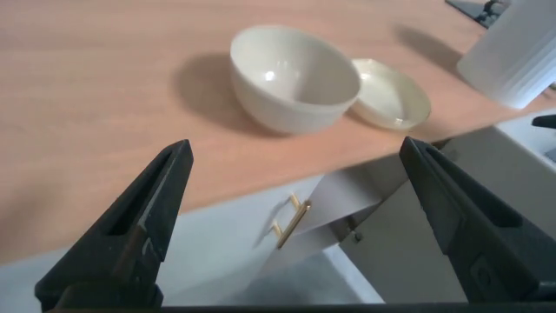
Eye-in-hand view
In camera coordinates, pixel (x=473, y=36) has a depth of 34 inches.
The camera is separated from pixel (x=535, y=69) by 20 inches.
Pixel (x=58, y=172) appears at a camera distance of 8 inches.
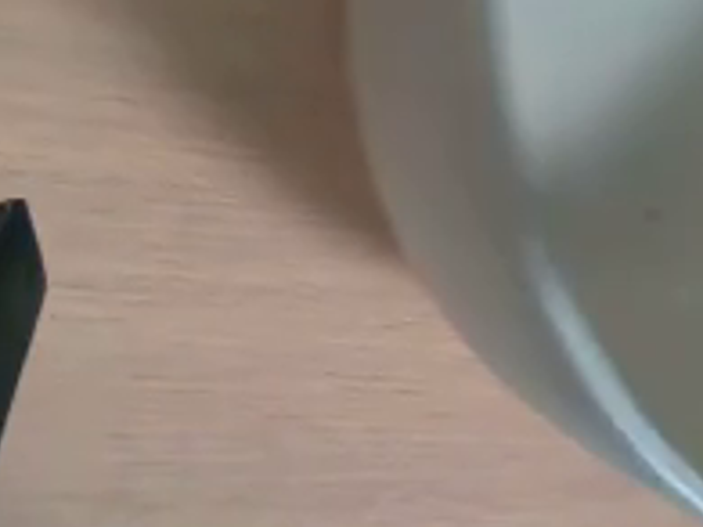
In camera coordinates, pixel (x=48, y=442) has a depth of 6 inches.
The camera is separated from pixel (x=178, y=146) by 6 inches.
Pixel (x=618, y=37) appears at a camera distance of 8 inches.
